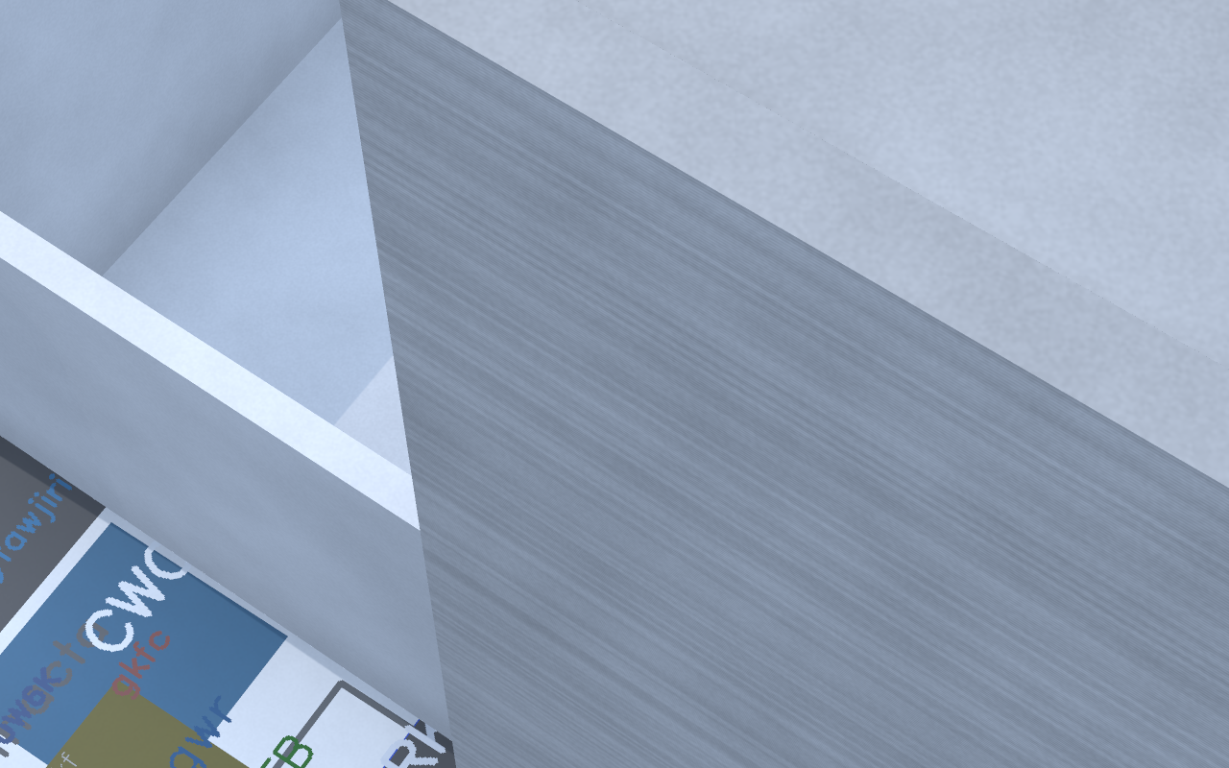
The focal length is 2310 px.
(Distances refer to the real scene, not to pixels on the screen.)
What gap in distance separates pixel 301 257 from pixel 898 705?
31.4 centimetres

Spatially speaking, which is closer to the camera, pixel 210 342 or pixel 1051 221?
pixel 1051 221

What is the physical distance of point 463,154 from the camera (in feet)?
0.826

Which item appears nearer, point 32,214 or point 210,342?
point 32,214

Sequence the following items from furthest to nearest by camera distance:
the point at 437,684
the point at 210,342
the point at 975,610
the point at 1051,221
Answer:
the point at 210,342, the point at 437,684, the point at 975,610, the point at 1051,221

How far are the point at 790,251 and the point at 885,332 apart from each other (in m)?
0.012

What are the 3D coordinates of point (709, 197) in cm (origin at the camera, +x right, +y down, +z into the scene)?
(0.9, -1.8, 22.7)

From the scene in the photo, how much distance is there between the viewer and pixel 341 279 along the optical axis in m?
0.578

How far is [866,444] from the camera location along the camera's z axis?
24.7 centimetres

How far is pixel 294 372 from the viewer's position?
1.855 feet

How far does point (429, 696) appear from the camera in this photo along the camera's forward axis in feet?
1.663

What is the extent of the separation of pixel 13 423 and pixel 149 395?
0.097 m

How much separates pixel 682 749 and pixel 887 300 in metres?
0.159

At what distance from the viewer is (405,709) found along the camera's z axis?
1.771 feet

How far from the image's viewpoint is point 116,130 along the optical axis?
546 millimetres

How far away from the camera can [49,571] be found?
0.555 meters

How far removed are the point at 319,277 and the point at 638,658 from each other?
25.5cm

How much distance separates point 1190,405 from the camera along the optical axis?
215 millimetres

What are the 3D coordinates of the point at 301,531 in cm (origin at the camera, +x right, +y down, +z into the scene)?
(-6.4, 3.0, 46.9)

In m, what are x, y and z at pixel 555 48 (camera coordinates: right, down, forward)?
(-0.006, -0.034, 0.233)

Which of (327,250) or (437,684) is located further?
(327,250)

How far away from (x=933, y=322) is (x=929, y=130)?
22mm

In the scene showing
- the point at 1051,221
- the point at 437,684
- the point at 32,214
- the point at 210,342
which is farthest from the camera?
the point at 210,342
